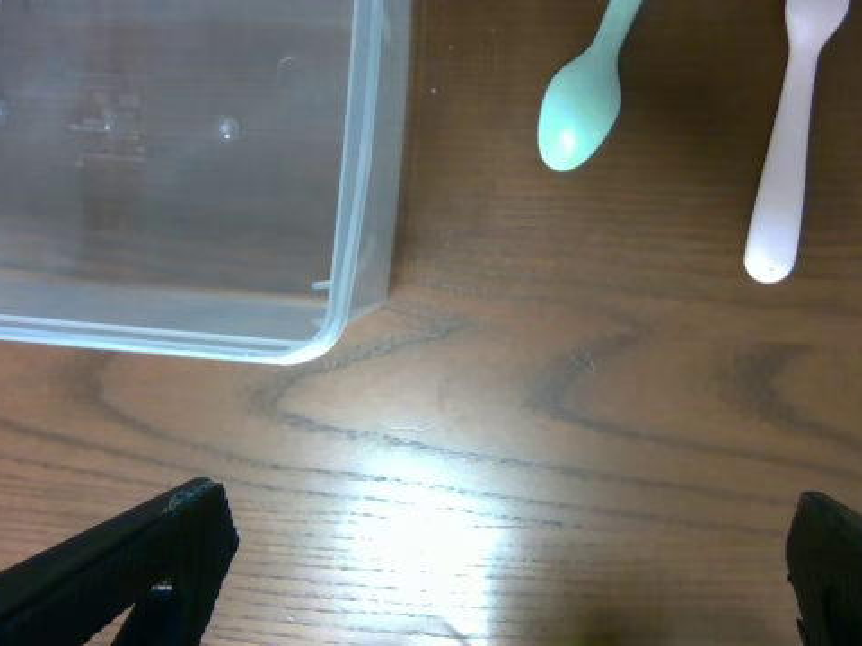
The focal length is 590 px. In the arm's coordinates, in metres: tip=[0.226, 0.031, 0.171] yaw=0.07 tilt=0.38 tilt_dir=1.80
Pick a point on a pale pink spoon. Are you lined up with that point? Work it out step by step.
Pale pink spoon: at (785, 146)
Spot straight below the gripper: (526, 373)
Gap right in the picture ~ 0.114 m
Gap up in the picture ~ 0.104 m
Picture right, in the arm's axes = (cos(yaw), sin(yaw)) = (cos(0.07), sin(0.07)) = (0.998, 0.070)
Picture up, in the arm's axes = (-sin(yaw), cos(yaw)) = (-0.070, 0.998)
Move = gap right * picture right + gap up * picture up = 0.114 * (0.998, 0.070) + 0.104 * (-0.070, 0.998) = (0.106, 0.112) m
New position = tip + move = (0.226, 0.031) + (0.106, 0.112) = (0.332, 0.143) m
Length of the move = sqrt(0.106**2 + 0.112**2) = 0.154 m
Lined up (within 0.02 m)? 0.154 >= 0.02, so no
